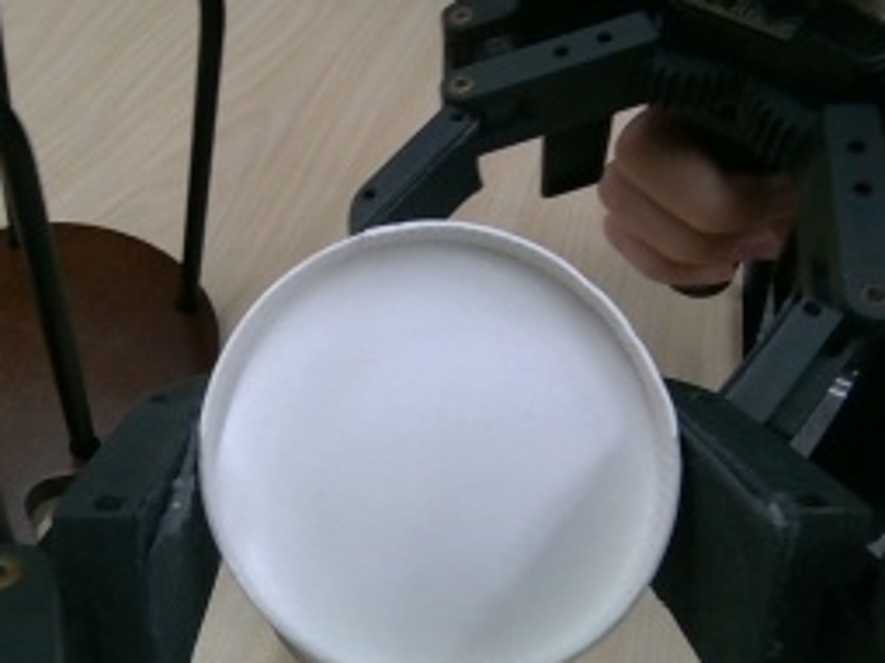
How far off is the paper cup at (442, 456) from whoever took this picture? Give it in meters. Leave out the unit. 0.082
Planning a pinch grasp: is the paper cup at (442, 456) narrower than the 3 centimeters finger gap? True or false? false
